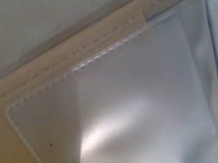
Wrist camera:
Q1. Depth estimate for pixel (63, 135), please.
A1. 0.082 meters

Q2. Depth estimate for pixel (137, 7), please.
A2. 0.079 meters

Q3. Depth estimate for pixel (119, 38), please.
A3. 0.080 meters

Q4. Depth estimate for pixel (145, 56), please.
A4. 0.084 meters

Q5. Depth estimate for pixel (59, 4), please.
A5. 0.071 meters

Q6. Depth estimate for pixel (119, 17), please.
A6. 0.078 meters

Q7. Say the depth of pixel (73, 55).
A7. 0.076 meters

